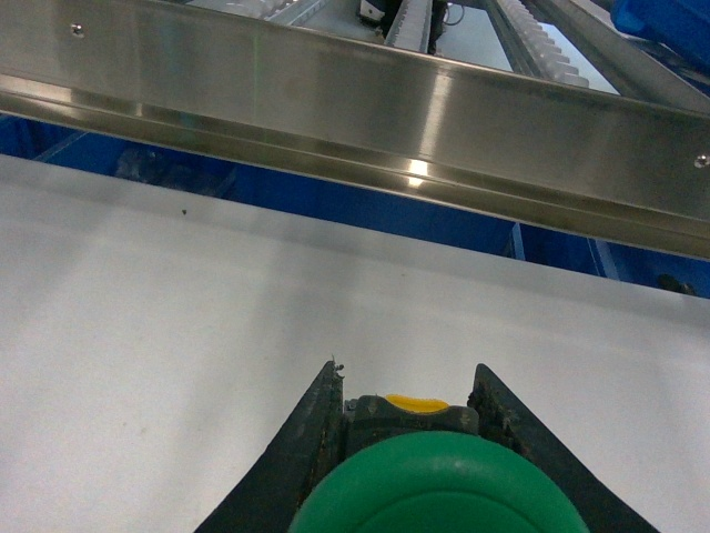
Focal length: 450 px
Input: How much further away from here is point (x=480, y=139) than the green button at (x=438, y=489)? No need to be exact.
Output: 9in
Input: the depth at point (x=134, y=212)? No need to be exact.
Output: 15in
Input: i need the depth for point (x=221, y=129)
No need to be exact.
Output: 13in
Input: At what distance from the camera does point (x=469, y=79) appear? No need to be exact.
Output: 10in
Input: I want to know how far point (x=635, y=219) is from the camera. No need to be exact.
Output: 13in
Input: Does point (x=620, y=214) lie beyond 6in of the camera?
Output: Yep
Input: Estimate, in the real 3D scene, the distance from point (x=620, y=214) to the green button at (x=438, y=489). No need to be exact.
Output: 13in
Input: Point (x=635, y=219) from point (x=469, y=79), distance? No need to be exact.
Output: 7in
